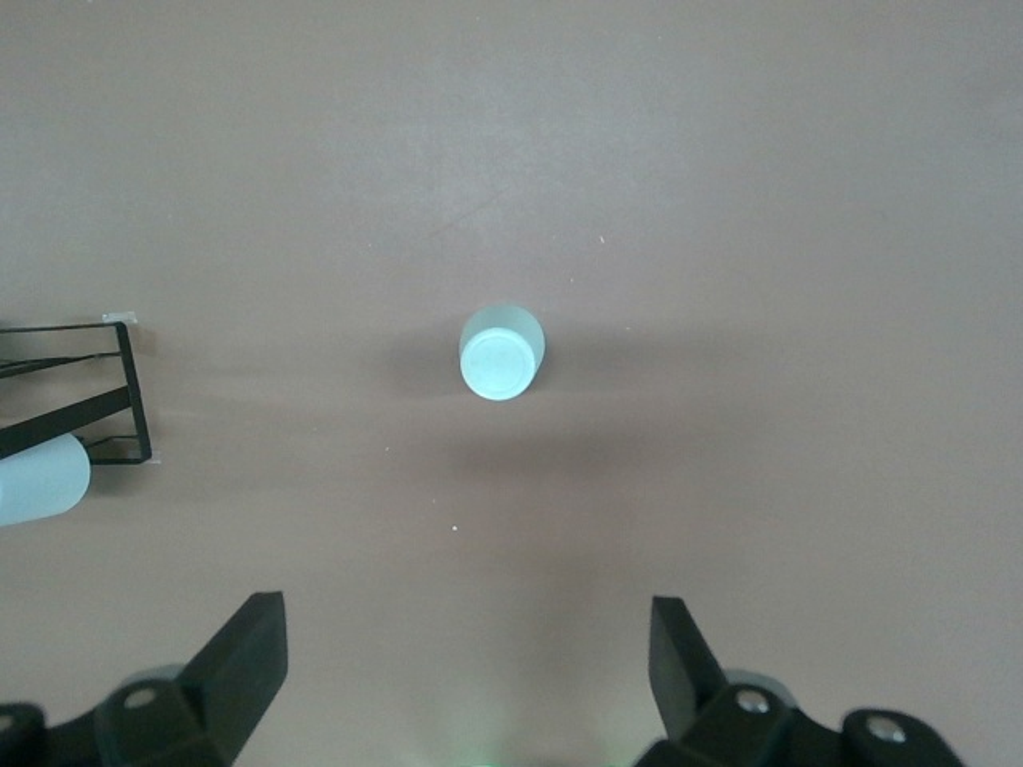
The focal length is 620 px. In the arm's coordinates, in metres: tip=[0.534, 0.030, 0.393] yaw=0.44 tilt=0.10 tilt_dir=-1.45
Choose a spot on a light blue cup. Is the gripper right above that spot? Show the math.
Light blue cup: at (502, 344)
Where the gripper would land: (509, 379)
Gap right in the image ≈ -0.005 m
Gap up in the image ≈ 0.028 m
Image right, in the arm's axes = (cos(yaw), sin(yaw)) = (cos(0.44), sin(0.44)) = (0.905, 0.426)
Image up, in the arm's axes = (-sin(yaw), cos(yaw)) = (-0.426, 0.905)
Move = gap right * image right + gap up * image up = -0.005 * (0.905, 0.426) + 0.028 * (-0.426, 0.905) = (-0.016, 0.023) m
New position = tip + move = (0.534, 0.030) + (-0.016, 0.023) = (0.518, 0.053) m
Length of the move = sqrt((-0.016)^2 + 0.023^2) = 0.028 m
Lined up (within 0.02 m)? 0.028 >= 0.02, so no
